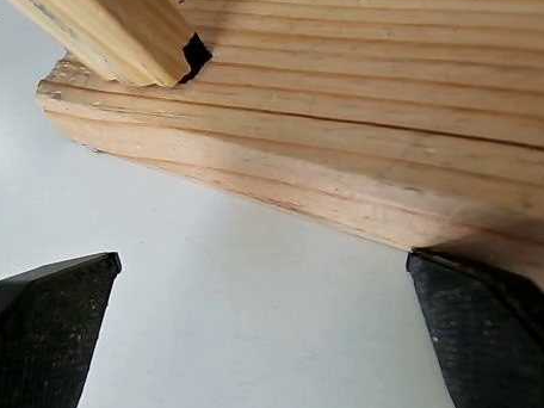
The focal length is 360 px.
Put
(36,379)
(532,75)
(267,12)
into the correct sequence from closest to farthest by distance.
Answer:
(36,379)
(532,75)
(267,12)

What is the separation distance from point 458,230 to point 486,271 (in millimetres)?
13

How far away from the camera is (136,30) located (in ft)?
0.354

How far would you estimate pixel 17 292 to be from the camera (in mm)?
60

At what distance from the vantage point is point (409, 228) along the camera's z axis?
9.2cm

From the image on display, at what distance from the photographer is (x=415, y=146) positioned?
0.281ft

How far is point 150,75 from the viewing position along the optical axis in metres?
0.118

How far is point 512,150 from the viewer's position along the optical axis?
0.261 feet

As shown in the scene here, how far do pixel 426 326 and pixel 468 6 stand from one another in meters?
0.086

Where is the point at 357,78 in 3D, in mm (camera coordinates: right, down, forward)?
(23, -33, 102)

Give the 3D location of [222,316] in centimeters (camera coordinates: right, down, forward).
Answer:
(-1.4, 3.3, 10.1)

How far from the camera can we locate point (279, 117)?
0.102 m

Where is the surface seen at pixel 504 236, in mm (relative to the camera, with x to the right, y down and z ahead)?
(49, 7, 79)

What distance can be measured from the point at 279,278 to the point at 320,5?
0.291 feet

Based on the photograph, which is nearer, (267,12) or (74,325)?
(74,325)

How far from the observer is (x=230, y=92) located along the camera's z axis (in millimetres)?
113

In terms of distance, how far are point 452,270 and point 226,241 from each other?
2.57 inches

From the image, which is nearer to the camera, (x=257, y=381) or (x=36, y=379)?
(x=36, y=379)

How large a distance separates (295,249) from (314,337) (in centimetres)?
2.7

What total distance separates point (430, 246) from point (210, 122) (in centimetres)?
7.0

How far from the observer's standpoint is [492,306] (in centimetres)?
6.4

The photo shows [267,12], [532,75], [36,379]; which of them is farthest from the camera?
[267,12]

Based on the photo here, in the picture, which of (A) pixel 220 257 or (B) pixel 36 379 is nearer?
(B) pixel 36 379
